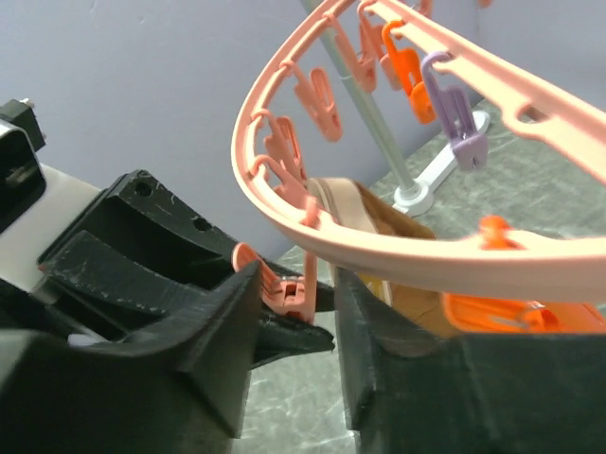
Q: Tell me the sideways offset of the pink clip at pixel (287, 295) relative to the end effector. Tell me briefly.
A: 0.5 cm left or so.
